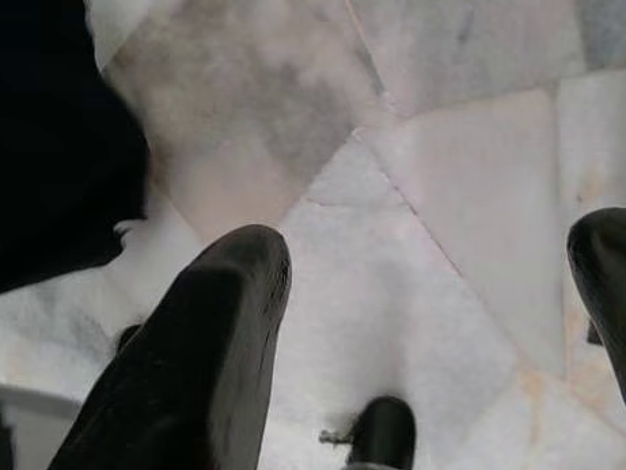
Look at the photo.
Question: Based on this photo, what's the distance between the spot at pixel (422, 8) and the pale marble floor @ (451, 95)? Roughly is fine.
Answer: roughly 4 in

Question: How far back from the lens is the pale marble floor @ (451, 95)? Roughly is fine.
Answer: 25 in or so.

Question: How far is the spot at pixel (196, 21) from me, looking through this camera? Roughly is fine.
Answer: Looks like 28 in.

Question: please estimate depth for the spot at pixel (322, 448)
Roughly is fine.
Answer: It's about 26 in away.

